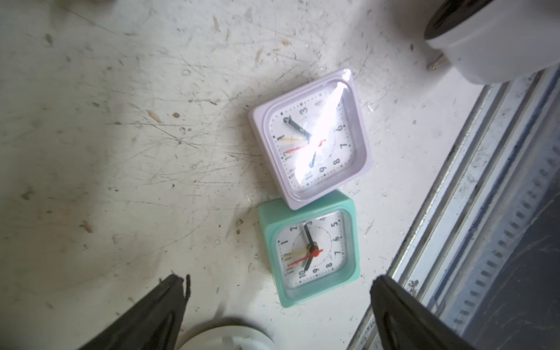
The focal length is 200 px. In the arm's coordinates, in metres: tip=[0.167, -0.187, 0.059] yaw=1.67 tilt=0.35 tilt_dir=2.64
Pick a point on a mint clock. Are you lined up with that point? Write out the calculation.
Mint clock: pixel (310, 237)
Spot straight below the gripper: (270, 255)
Offset right in the picture ≈ 0.028 m
Offset up in the picture ≈ 0.004 m
Picture right, in the arm's axes = (cos(yaw), sin(yaw)) = (cos(1.67), sin(1.67)) = (-0.099, 0.995)
Picture up, in the arm's axes = (-sin(yaw), cos(yaw)) = (-0.995, -0.099)
Move = offset right × picture right + offset up × picture up = 0.028 × (-0.099, 0.995) + 0.004 × (-0.995, -0.099) = (-0.007, 0.027) m
New position = tip + move = (0.167, -0.187) + (-0.007, 0.027) = (0.160, -0.160) m
Length of the move = √((-0.007)² + 0.027²) = 0.028 m
Lined up (within 0.02 m)? 0.028 ≥ 0.02, so no
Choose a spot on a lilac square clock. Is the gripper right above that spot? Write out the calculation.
Lilac square clock: pixel (308, 127)
Spot straight below the gripper: (270, 255)
Offset right in the picture ≈ 0.024 m
Offset up in the picture ≈ 0.072 m
Picture right, in the arm's axes = (cos(yaw), sin(yaw)) = (cos(1.67), sin(1.67)) = (-0.099, 0.995)
Picture up, in the arm's axes = (-sin(yaw), cos(yaw)) = (-0.995, -0.099)
Move = offset right × picture right + offset up × picture up = 0.024 × (-0.099, 0.995) + 0.072 × (-0.995, -0.099) = (-0.074, 0.017) m
New position = tip + move = (0.167, -0.187) + (-0.074, 0.017) = (0.093, -0.170) m
Length of the move = √((-0.074)² + 0.017²) = 0.076 m
Lined up (within 0.02 m)? 0.076 ≥ 0.02, so no
